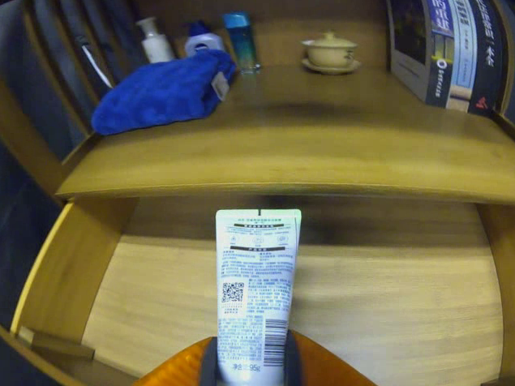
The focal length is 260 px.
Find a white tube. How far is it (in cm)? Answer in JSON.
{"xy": [255, 297], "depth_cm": 12.0}
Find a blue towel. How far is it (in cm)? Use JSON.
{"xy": [162, 94], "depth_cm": 25.4}
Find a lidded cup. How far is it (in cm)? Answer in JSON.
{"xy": [329, 52], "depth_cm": 28.5}
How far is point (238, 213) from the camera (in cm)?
12.3
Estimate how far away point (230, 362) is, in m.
0.11
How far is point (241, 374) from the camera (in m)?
0.11
